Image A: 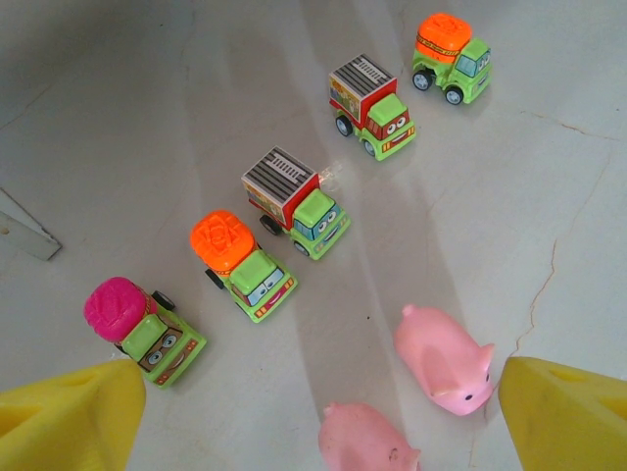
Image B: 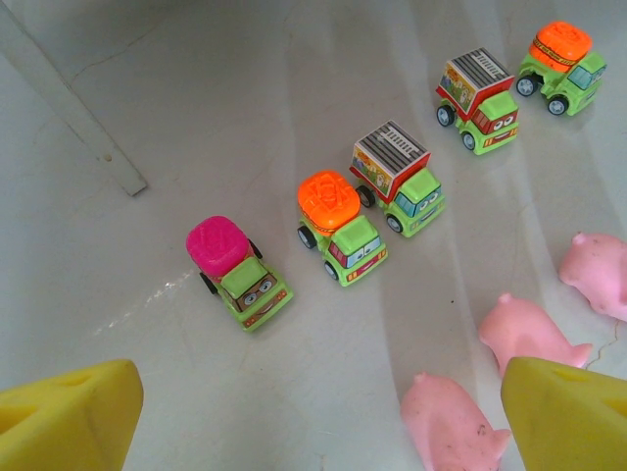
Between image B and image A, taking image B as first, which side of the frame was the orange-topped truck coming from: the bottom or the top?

the bottom

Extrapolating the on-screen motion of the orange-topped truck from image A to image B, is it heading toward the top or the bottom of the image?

the bottom

